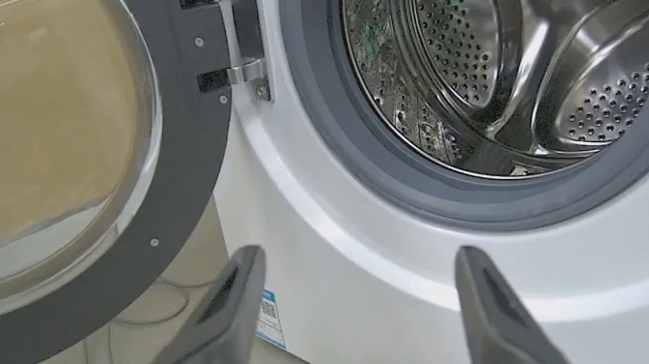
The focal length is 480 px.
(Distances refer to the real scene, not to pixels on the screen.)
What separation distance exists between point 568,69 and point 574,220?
38.4cm

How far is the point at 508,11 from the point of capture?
68.7 cm

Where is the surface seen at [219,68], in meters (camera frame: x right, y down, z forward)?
(-0.097, -0.106, 0.468)

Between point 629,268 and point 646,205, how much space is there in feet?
0.175

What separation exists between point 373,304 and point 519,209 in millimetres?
202

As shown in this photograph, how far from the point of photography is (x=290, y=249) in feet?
1.857

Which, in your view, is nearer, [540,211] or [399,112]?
[540,211]

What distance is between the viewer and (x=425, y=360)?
501 mm

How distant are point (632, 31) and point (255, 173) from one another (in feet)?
1.645

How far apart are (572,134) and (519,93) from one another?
0.098m

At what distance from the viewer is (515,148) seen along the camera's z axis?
2.468ft

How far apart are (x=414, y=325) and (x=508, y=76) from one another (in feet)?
1.402

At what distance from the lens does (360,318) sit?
539 millimetres

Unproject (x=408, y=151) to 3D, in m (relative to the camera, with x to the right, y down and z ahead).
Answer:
(0.091, -0.032, 0.515)

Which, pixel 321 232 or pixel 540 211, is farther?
pixel 321 232

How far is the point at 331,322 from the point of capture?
0.578 meters

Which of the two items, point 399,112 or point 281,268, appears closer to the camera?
point 281,268

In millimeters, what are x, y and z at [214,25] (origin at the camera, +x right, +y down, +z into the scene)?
(-98, -140, 455)

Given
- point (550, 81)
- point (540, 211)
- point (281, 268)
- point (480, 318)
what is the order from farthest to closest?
point (550, 81), point (281, 268), point (540, 211), point (480, 318)

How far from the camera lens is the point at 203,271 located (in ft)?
3.103

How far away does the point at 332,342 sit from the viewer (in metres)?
0.593

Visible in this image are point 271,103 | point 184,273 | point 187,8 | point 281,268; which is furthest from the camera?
point 184,273

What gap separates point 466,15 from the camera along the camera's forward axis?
0.730 metres
